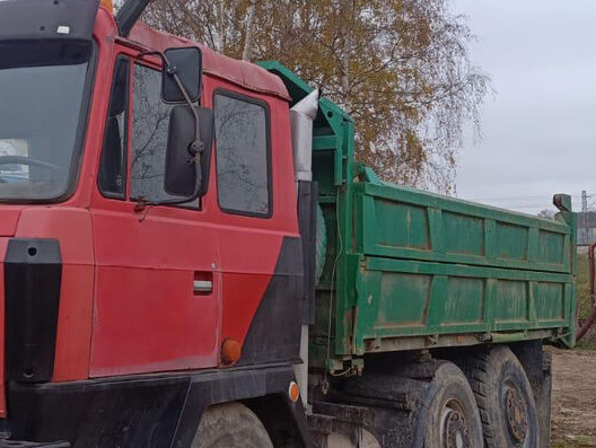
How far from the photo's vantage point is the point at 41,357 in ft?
10.3

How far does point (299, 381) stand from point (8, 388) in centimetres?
198

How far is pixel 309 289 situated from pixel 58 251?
6.95ft

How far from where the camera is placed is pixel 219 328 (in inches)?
165

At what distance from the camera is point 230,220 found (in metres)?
4.32

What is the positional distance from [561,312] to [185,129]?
21.2 ft

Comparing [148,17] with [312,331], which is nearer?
[312,331]

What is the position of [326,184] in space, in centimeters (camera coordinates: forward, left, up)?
(547, -15, 22)

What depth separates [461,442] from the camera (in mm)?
6663

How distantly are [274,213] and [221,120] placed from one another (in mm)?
586

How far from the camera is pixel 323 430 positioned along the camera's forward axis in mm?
5467

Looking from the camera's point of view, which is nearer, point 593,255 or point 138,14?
point 138,14

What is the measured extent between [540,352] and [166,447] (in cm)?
586

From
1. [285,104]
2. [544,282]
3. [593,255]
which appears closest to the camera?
[285,104]

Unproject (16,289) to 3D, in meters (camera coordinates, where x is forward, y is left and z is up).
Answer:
(3.09, 0.93, -0.22)

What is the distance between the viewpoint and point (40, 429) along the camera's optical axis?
3144mm

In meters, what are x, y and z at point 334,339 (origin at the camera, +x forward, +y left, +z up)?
(5.32, -0.19, -0.62)

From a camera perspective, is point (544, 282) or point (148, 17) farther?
point (148, 17)

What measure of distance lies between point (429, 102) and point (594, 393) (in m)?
5.76

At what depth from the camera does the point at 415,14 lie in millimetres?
17440

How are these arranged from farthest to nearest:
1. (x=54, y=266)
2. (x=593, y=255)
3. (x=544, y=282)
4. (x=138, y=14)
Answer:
(x=593, y=255)
(x=544, y=282)
(x=138, y=14)
(x=54, y=266)

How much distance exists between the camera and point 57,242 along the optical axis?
3.20 m

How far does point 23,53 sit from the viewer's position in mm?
3654
